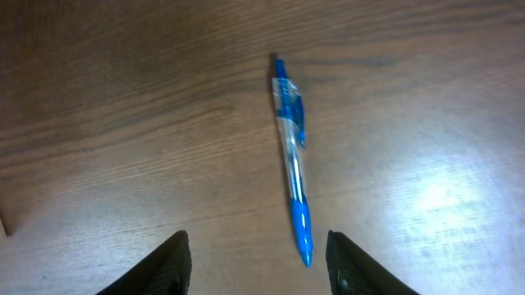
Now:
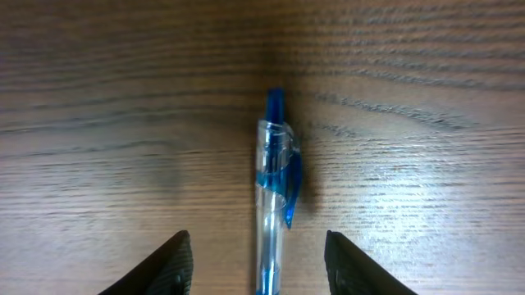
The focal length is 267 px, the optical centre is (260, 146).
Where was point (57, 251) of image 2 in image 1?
[156, 203]
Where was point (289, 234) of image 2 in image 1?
[306, 155]
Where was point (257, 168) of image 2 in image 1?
[278, 111]
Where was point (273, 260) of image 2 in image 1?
[298, 174]
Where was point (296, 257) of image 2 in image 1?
[314, 173]
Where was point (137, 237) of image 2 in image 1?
[208, 179]
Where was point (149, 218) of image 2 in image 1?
[215, 163]
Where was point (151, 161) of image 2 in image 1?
[213, 122]
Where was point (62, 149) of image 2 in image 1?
[159, 125]
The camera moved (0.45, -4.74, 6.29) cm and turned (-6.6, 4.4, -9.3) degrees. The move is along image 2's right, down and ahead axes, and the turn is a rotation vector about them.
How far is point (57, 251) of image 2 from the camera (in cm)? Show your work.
In image 1: (156, 203)
Lens distortion: small
Corrected for the turn = (156, 203) rotated by (6.6, -4.4, 9.3) degrees = (128, 154)
Disparity in y = 154 - 251 = -97 px
Pixels from centre = 154 - 146 = 8 px
Depth = (focal length * move down - pixels from centre * move ahead) / disparity = (267 * (-4.74) - 8 * 6.29) / (-97) = (-1265.58 - 50.32) / (-97) = -1315.9 / (-97) = 13.6 cm
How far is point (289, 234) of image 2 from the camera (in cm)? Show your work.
In image 1: (306, 155)
Lens distortion: small
Corrected for the turn = (306, 155) rotated by (6.6, -4.4, 9.3) degrees = (286, 130)
Disparity in y = 130 - 234 = -104 px
Pixels from centre = 130 - 146 = -16 px
Depth = (focal length * move down - pixels from centre * move ahead) / disparity = (267 * (-4.74) - (-16) * 6.29) / (-104) = (-1265.58 - (-100.64)) / (-104) = -1164.94 / (-104) = 11.2 cm
